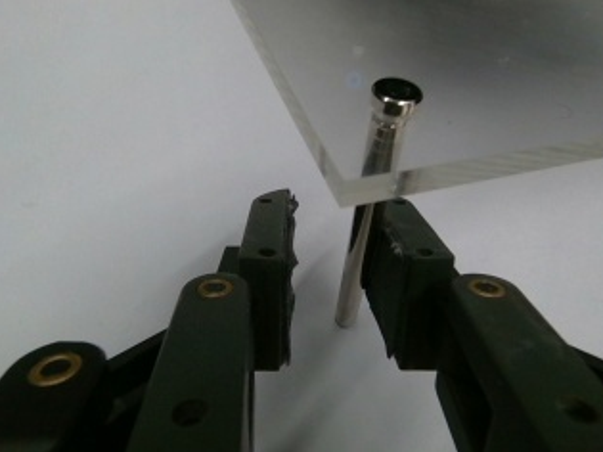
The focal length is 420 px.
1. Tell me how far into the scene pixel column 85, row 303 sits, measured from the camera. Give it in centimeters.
10.7cm
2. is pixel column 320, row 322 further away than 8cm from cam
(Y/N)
Y
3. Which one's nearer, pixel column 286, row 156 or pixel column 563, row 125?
Pixel column 286, row 156
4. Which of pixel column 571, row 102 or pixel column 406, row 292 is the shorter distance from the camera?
Pixel column 406, row 292
